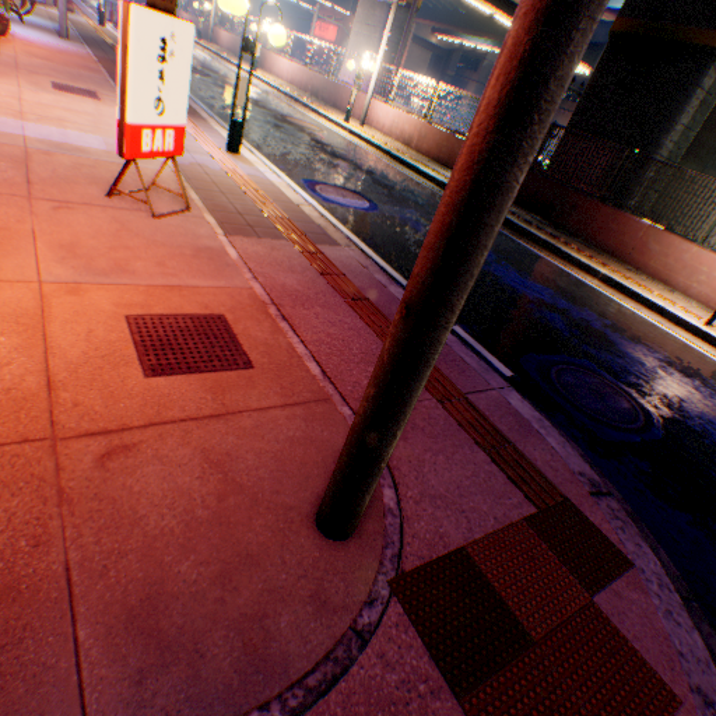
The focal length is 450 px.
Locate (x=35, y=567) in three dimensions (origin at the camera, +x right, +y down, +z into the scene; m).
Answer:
(-1.16, 0.76, 1.66)

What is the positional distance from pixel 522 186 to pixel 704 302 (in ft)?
18.8

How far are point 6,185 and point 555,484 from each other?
17.0 ft

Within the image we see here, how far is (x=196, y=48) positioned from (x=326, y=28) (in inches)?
1341

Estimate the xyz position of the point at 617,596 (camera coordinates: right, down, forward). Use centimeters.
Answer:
(137, 126, 232)

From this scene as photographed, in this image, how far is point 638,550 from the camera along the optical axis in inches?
105

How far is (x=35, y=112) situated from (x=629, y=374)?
28.0 feet

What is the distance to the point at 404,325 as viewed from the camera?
1.53m

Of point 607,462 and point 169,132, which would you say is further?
point 169,132

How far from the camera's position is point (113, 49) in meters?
13.6

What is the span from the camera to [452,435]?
304 centimetres

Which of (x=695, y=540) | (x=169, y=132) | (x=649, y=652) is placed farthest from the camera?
(x=169, y=132)

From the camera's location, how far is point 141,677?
1.49m

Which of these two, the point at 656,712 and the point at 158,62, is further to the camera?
the point at 158,62

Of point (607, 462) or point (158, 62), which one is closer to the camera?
point (607, 462)

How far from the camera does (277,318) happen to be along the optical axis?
3.63 m

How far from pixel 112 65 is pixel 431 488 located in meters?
13.5

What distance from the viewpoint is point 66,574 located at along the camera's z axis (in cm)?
167

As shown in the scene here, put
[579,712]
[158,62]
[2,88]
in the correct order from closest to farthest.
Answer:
[579,712] → [158,62] → [2,88]

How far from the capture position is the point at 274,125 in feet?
42.2

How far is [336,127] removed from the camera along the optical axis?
16.6 meters

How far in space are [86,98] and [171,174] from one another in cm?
349

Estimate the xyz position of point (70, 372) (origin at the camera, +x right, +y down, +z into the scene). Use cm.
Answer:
(-156, 8, 249)
